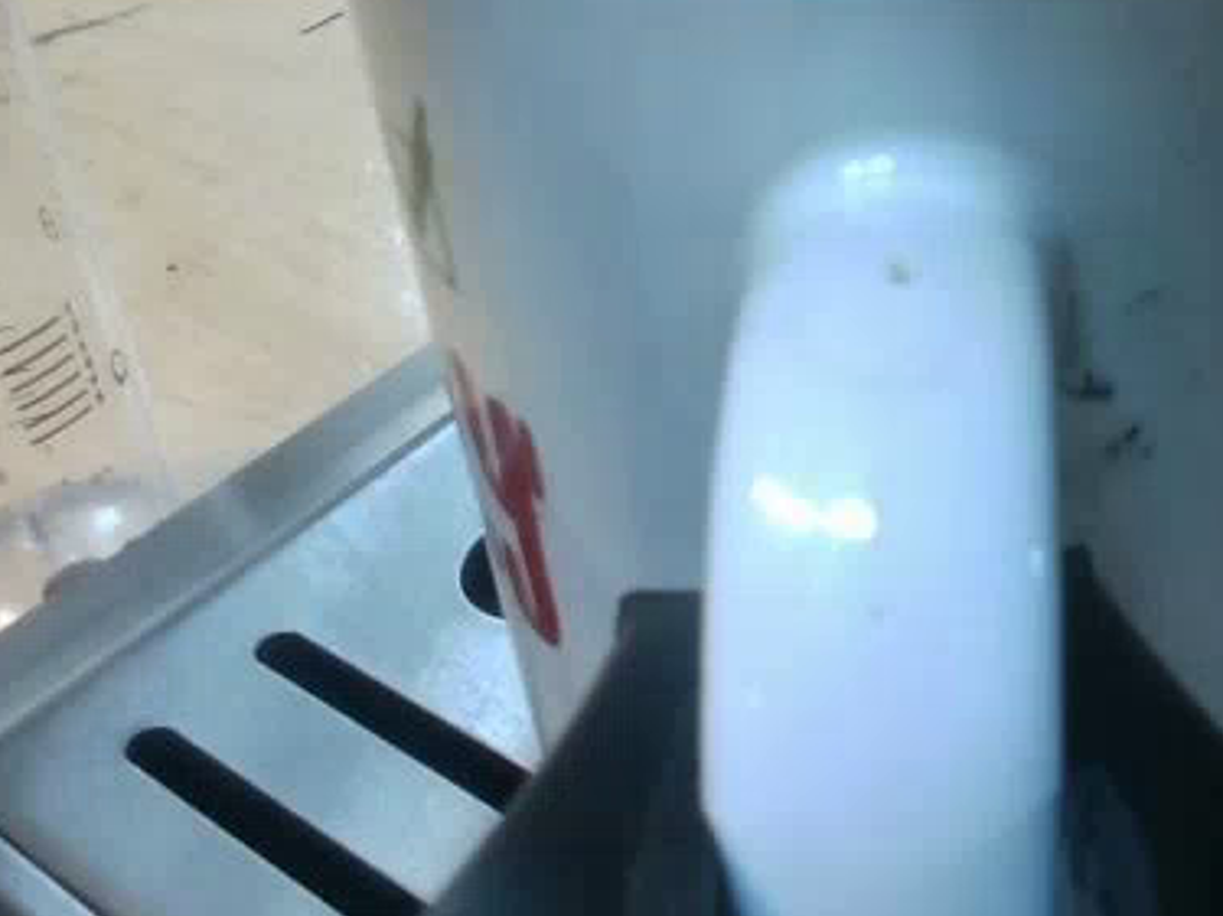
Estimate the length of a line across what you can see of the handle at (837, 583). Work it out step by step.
Actual span ~ 1.7 cm
Edges: (706, 583), (1061, 583)
Span in the image = 1061 - 706 = 355 px
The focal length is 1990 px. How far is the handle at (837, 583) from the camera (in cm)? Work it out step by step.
Depth = focal length * actual span / span in the image = 1990 * 1.7 / 355 = 9.5 cm
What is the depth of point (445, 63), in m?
0.130
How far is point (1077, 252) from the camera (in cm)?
12.6
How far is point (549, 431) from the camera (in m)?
0.141
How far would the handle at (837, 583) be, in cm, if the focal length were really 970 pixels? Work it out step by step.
Depth = focal length * actual span / span in the image = 970 * 1.7 / 355 = 4.6 cm
